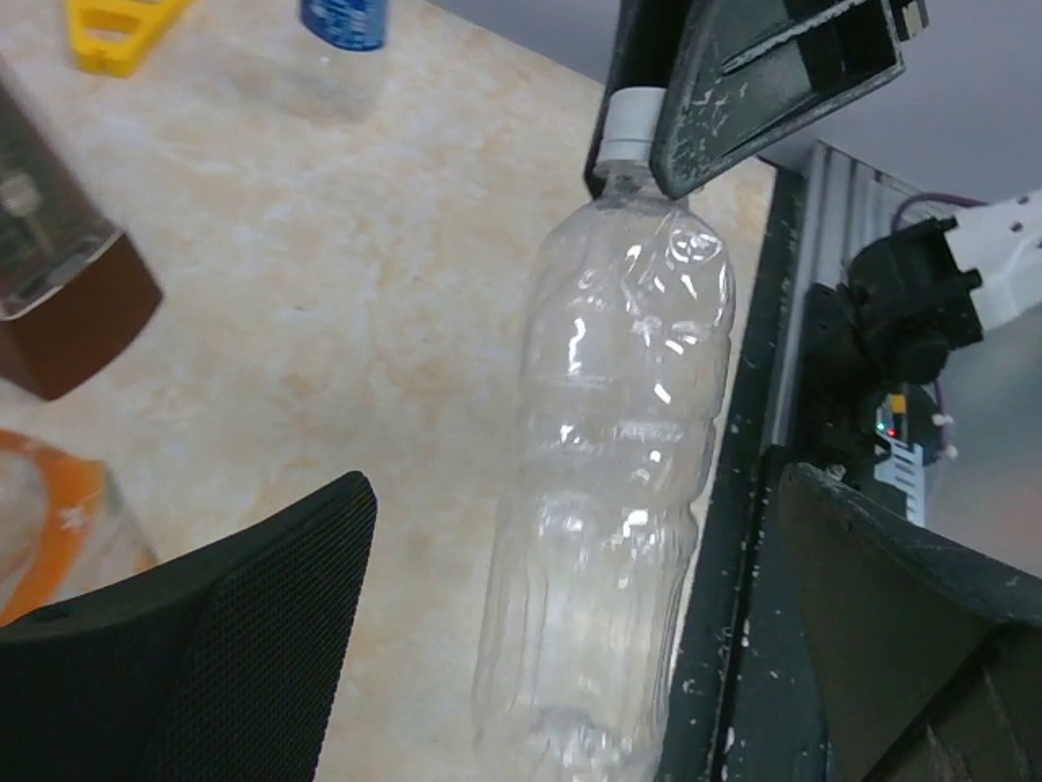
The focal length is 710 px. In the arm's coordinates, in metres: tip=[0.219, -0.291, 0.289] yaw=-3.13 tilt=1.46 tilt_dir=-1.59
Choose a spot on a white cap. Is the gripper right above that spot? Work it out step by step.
White cap: pixel (635, 105)
Going straight down, the gripper lands at: (536, 552)
Error right in the picture ≈ 0.011 m
Error up in the picture ≈ 0.108 m
Picture right, in the arm's axes = (cos(yaw), sin(yaw)) = (cos(-3.13), sin(-3.13)) = (-1.000, -0.012)
Picture up, in the arm's axes = (-sin(yaw), cos(yaw)) = (0.012, -1.000)
Move = error right · picture right + error up · picture up = 0.011 · (-1.000, -0.012) + 0.108 · (0.012, -1.000) = (-0.010, -0.108) m
Goal = tip + move = (0.219, -0.291) + (-0.010, -0.108) = (0.209, -0.399) m
Length of the move = √((-0.010)² + (-0.108)²) = 0.108 m
Lined up (within 0.02 m)? 0.108 ≥ 0.02, so no
